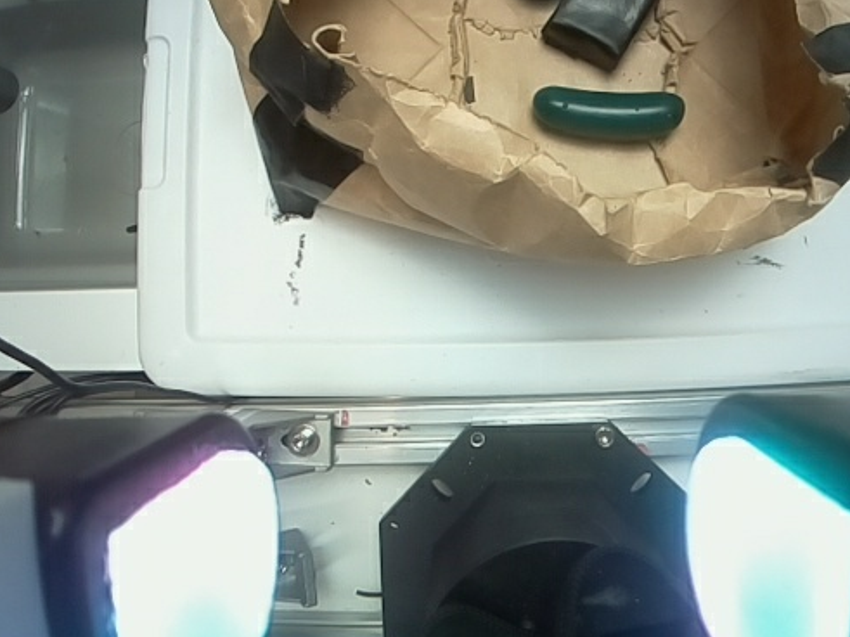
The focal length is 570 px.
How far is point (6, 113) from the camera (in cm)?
32.9
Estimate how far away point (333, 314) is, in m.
0.291
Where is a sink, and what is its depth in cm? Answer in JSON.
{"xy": [35, 135], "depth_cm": 32.7}
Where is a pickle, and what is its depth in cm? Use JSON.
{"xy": [610, 111], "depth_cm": 27.6}
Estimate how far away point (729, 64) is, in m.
0.292
